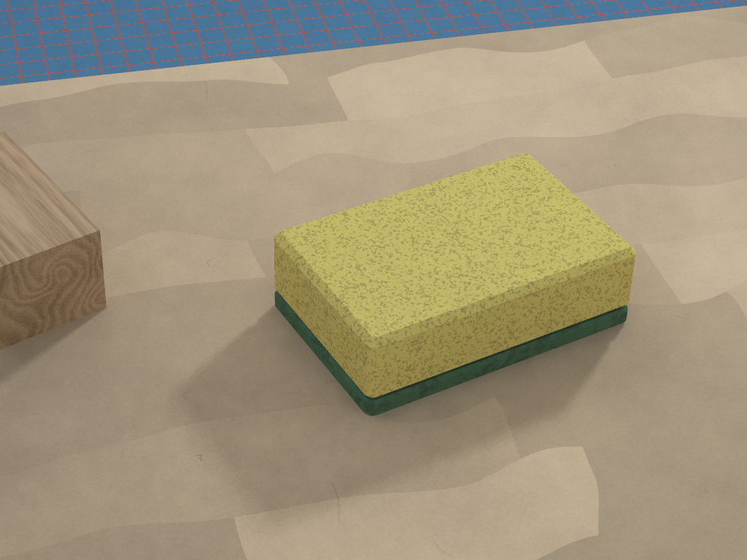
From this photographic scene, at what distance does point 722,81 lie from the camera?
26.42 inches

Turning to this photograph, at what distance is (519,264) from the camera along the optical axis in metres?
0.537

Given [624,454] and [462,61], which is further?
[462,61]

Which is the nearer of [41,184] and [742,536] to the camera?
[742,536]

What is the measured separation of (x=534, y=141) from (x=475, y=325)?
0.427 ft

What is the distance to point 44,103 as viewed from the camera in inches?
25.55

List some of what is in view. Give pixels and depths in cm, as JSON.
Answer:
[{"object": "sponge", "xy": [450, 281], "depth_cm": 53.0}]

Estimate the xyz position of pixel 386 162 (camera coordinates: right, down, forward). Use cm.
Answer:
(0.4, -4.0, 62.6)

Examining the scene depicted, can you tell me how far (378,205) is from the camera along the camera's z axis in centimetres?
55.8

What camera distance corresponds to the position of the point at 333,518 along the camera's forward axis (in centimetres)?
49.5

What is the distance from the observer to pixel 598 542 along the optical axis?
1.610ft

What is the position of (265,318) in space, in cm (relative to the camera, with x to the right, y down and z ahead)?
(-3.3, 1.2, 56.0)

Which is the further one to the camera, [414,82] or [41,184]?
[414,82]

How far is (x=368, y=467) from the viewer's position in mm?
511

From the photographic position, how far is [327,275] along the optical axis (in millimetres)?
531

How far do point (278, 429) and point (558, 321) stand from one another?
0.089 m

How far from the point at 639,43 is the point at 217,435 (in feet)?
0.849

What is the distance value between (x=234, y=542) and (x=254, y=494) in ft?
0.059
